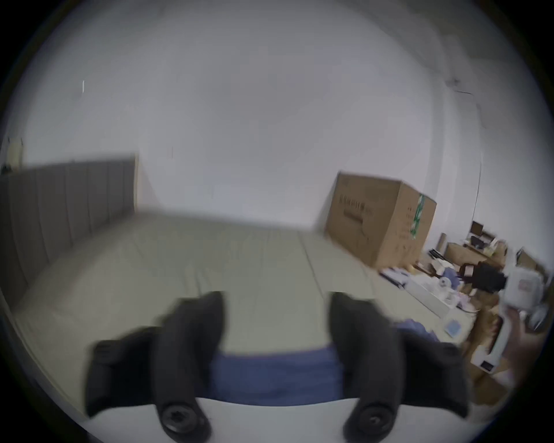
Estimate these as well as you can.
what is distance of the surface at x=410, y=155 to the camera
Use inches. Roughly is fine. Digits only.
52
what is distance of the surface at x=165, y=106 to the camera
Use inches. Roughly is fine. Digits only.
30
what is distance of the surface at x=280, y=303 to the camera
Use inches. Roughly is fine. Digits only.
18
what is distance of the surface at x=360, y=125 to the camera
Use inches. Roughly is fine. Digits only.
44
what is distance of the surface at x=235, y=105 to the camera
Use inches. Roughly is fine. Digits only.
35
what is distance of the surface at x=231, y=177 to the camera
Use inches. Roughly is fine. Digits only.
42
